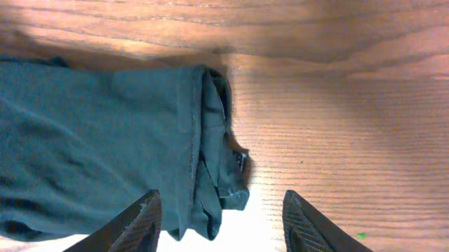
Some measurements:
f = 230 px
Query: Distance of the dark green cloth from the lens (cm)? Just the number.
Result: 18.4
